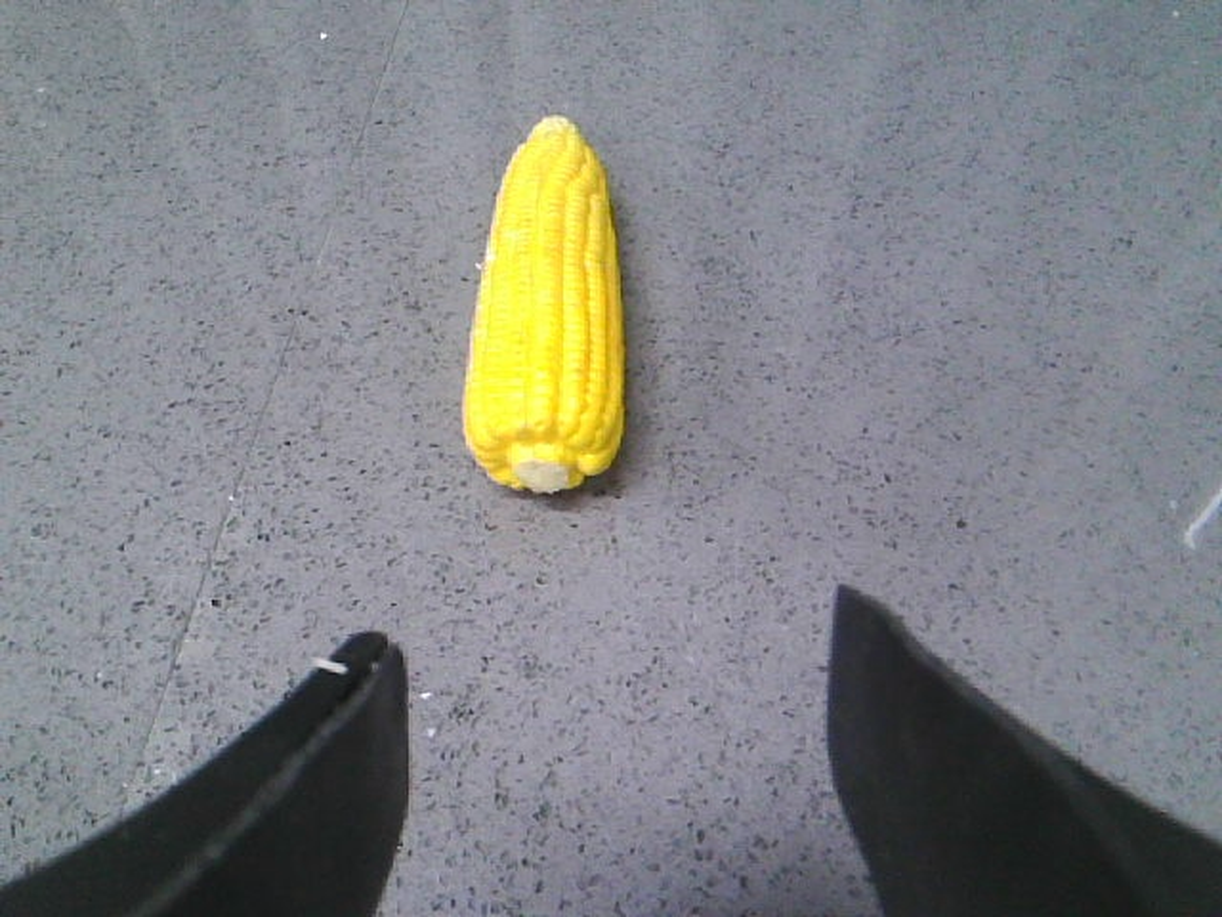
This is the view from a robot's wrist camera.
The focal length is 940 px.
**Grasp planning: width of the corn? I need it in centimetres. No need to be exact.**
around 5 centimetres

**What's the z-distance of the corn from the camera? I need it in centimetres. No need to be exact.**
around 28 centimetres

